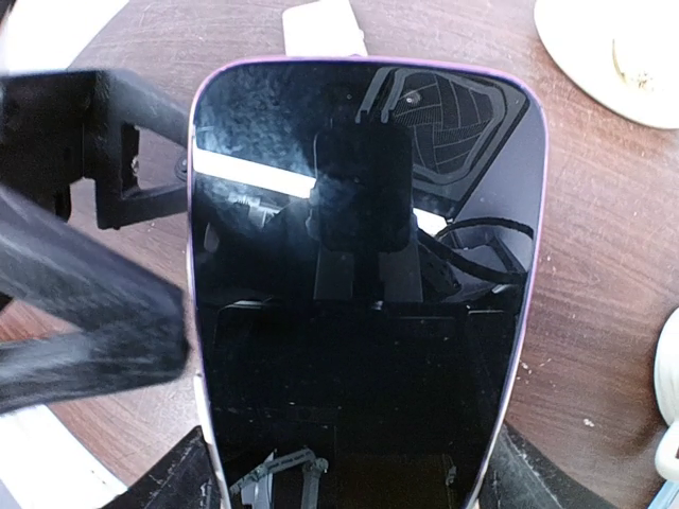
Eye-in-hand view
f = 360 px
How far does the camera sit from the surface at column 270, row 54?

313 millimeters

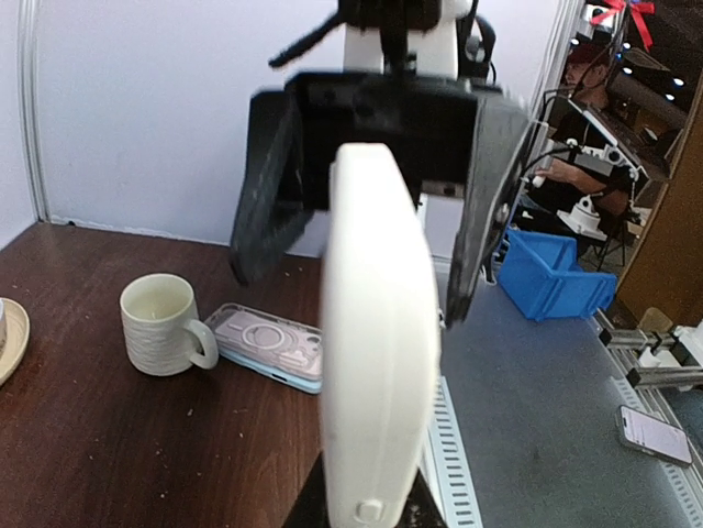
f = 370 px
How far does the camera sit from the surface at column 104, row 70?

513 millimeters

